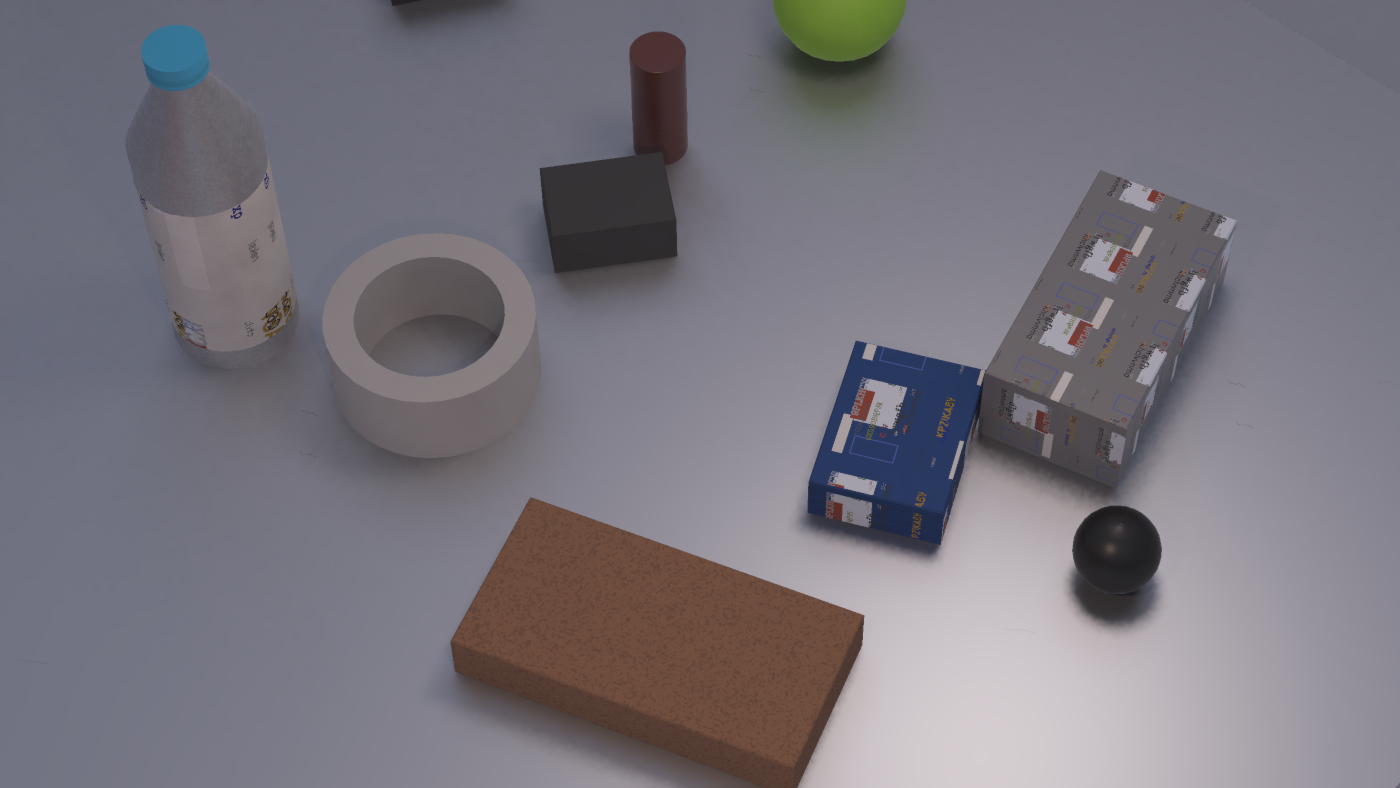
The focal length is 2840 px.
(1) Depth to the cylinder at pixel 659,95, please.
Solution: 1.50 m
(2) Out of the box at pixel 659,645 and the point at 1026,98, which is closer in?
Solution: The box at pixel 659,645
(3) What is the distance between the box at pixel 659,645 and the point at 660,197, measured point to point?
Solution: 0.27 m
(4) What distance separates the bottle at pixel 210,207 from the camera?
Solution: 1.37 m
